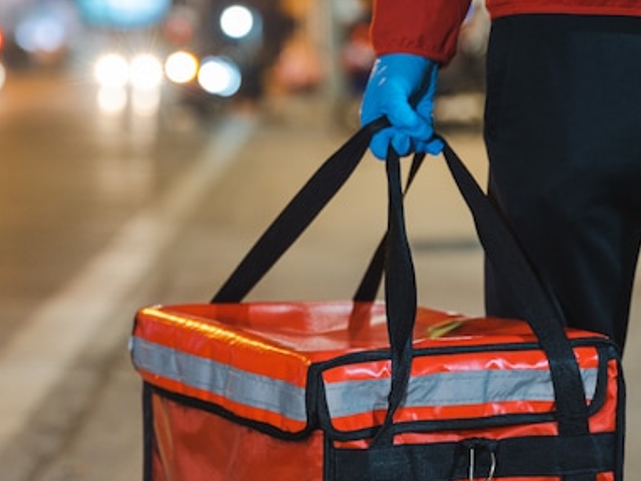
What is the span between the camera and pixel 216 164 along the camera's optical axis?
16.0 m

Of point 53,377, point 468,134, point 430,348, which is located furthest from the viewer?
point 468,134

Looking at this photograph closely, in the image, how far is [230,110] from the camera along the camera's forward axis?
27.8 metres

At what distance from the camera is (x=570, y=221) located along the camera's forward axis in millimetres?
2540

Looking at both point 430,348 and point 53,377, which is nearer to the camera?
point 430,348

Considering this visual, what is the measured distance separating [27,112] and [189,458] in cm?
2636

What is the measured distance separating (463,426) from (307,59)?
2914 cm

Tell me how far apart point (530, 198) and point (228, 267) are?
19.9 feet

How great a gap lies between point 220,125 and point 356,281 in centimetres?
1560

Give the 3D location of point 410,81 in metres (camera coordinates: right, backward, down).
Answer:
(0.13, -2.61, -0.23)

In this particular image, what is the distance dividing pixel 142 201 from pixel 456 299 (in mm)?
5029

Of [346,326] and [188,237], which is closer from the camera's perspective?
[346,326]

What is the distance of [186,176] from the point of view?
14523mm

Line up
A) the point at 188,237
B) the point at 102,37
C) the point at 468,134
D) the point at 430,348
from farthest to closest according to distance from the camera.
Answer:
1. the point at 102,37
2. the point at 468,134
3. the point at 188,237
4. the point at 430,348

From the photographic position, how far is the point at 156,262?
8.74m

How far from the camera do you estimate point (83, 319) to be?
22.6 ft

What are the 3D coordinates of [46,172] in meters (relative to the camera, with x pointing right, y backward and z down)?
(-2.22, -14.63, -0.55)

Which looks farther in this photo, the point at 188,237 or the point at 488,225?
the point at 188,237

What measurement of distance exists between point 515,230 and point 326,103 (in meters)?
21.1

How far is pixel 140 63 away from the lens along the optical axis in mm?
36447

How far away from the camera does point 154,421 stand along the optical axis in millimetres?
2720

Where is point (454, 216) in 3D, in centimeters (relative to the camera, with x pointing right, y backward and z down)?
(80, -1081, -14)

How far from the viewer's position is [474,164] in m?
15.7
